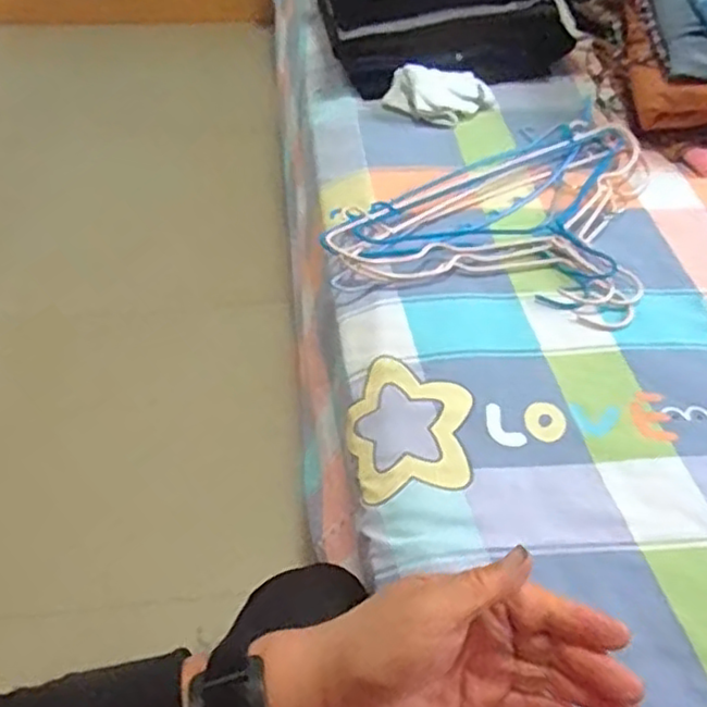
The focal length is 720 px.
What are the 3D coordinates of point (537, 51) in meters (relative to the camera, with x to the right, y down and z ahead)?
(0.267, -0.437, 1.049)

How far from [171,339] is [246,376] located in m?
0.172

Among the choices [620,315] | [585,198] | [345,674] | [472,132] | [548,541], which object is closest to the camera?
[345,674]

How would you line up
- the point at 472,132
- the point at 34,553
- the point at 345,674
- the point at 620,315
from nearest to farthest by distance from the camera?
the point at 345,674 < the point at 620,315 < the point at 472,132 < the point at 34,553

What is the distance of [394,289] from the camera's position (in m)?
0.786

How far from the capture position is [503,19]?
3.304 feet

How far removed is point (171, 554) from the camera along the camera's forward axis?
1.474 metres

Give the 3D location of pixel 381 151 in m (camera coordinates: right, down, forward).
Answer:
(0.037, -0.272, 0.975)

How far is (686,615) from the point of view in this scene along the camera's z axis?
1.858ft

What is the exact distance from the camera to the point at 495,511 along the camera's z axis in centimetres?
62.3

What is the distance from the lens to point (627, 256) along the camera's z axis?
828mm

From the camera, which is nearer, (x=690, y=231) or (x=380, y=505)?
(x=380, y=505)

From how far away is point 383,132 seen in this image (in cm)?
98.6

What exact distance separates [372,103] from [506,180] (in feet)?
0.771

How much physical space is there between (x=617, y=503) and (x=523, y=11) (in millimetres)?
716

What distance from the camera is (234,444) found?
4.989 ft

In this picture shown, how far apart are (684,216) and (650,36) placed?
290 millimetres

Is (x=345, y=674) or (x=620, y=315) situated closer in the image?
(x=345, y=674)

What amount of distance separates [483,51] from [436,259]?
1.318ft

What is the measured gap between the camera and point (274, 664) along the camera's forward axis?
0.326 meters

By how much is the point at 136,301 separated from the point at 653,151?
0.991 m

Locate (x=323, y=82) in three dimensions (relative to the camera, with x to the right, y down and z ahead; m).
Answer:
(-0.045, -0.406, 1.082)
